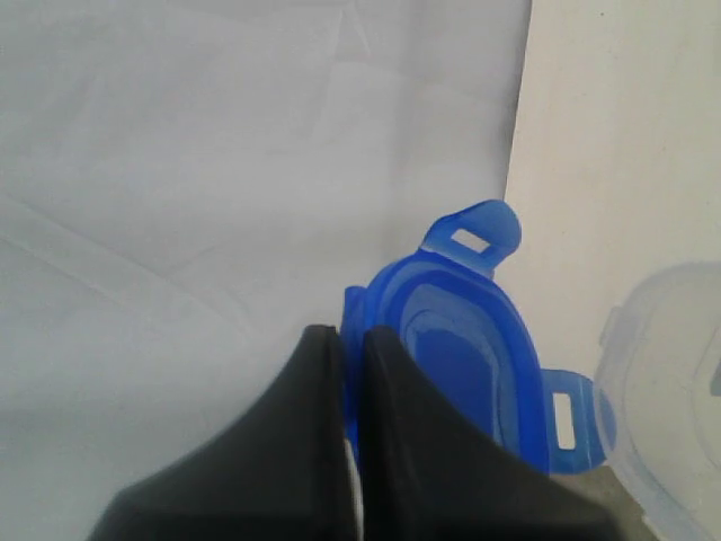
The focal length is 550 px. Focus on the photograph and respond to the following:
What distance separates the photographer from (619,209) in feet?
1.293

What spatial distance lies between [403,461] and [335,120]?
0.424m

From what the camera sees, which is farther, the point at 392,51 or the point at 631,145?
the point at 392,51

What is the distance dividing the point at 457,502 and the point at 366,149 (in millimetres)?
440

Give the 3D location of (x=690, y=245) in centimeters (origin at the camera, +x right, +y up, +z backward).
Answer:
(20.1, 0.0, -34.0)

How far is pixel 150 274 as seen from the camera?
0.438 metres

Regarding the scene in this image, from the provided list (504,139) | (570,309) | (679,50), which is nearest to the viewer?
(679,50)

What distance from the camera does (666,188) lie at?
0.359 m

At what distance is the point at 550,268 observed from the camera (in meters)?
0.458

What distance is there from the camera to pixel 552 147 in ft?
1.529

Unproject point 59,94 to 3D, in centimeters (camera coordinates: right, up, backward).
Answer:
(-21.5, 10.9, -40.4)

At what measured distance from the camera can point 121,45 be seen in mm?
410

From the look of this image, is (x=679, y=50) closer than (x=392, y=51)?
Yes

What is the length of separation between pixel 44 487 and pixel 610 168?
0.491 meters

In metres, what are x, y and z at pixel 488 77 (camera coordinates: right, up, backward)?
(0.119, 0.154, -0.510)

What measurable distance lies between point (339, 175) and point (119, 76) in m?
0.184

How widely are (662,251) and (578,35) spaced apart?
19.2 cm

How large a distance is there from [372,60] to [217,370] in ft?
0.957

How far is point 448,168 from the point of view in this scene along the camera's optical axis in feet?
1.676

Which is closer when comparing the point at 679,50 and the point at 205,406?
the point at 679,50

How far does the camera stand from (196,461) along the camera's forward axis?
0.066 m

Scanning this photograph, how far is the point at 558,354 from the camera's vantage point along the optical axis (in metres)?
0.444

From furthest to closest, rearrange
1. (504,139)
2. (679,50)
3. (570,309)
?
(504,139) > (570,309) > (679,50)
